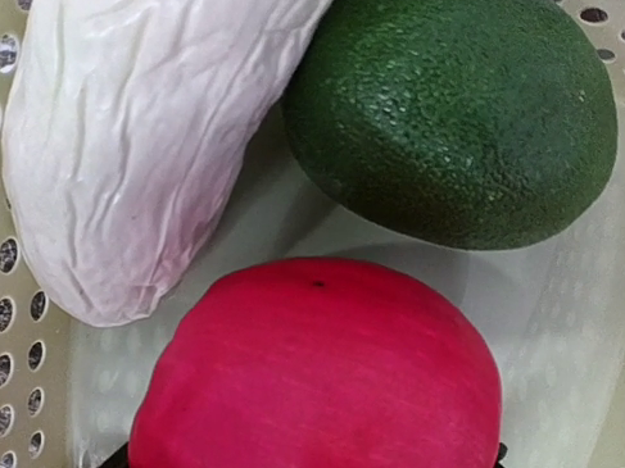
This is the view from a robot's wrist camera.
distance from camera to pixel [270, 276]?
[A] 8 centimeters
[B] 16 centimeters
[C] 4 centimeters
A
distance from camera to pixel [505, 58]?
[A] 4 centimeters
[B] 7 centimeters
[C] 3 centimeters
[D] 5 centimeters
B
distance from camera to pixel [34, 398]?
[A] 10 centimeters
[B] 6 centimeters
A
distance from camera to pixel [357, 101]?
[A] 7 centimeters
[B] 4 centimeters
A
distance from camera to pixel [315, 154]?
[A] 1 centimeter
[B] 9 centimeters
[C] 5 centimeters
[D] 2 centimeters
B
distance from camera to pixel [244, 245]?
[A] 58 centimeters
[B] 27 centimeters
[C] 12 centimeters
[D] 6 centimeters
C
